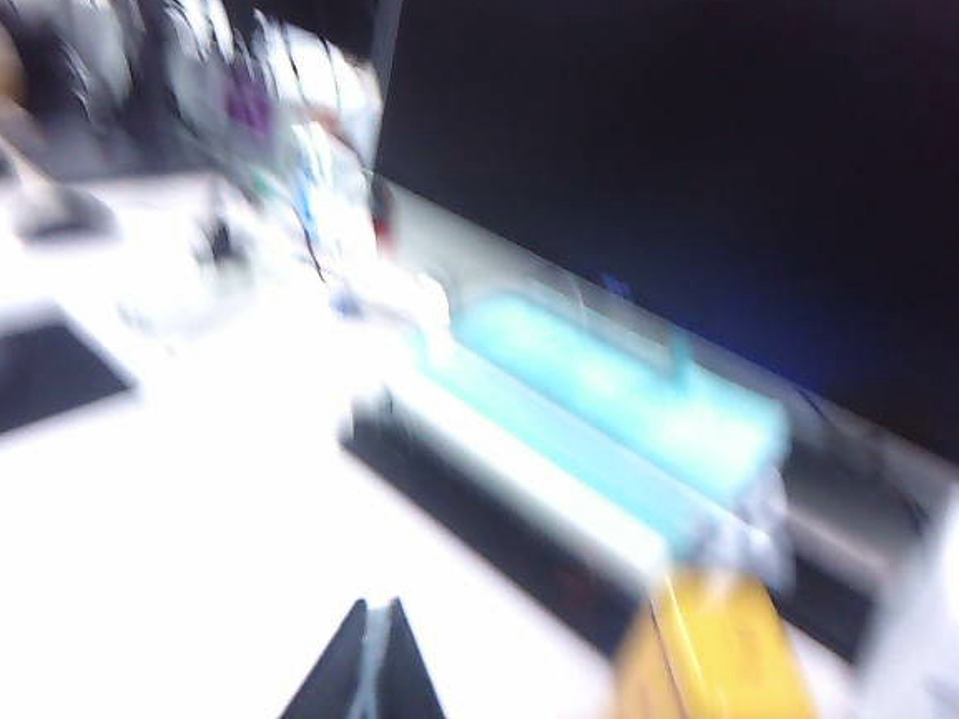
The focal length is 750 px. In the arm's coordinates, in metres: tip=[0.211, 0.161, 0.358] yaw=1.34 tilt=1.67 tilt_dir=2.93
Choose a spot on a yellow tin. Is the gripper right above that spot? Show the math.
Yellow tin: at (720, 653)
Going straight down, the gripper lands: below the picture
Gap right in the picture ~ 0.170 m
Gap up in the picture ~ 0.179 m
Picture right, in the arm's axes = (cos(yaw), sin(yaw)) = (cos(1.34), sin(1.34)) = (0.229, 0.973)
Picture up, in the arm's axes = (-sin(yaw), cos(yaw)) = (-0.973, 0.229)
Move = gap right * picture right + gap up * picture up = 0.170 * (0.229, 0.973) + 0.179 * (-0.973, 0.229) = (-0.135, 0.206) m
New position = tip + move = (0.211, 0.161) + (-0.135, 0.206) = (0.076, 0.367) m
Length of the move = sqrt((-0.135)**2 + 0.206**2) = 0.246 m
Lined up (within 0.02 m)? 0.246 >= 0.02, so no
